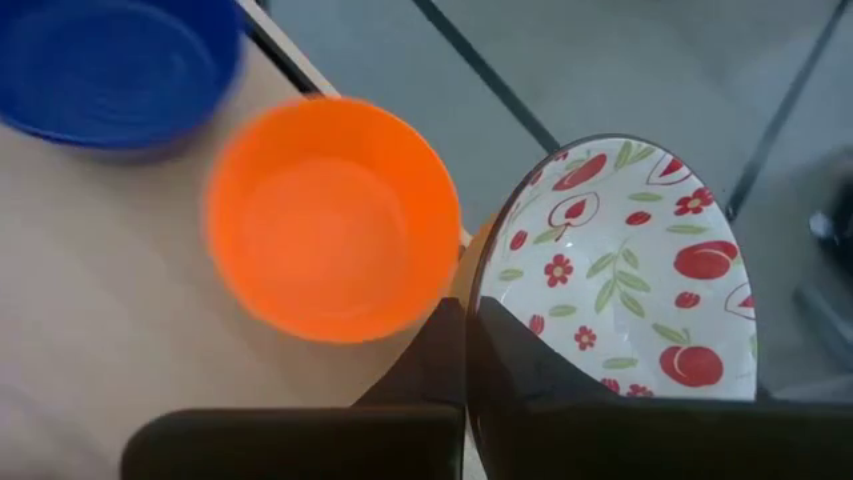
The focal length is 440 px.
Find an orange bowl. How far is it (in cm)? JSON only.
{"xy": [333, 219], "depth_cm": 24.4}
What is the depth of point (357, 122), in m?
0.222
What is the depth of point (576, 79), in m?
1.723
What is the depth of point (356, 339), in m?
0.186
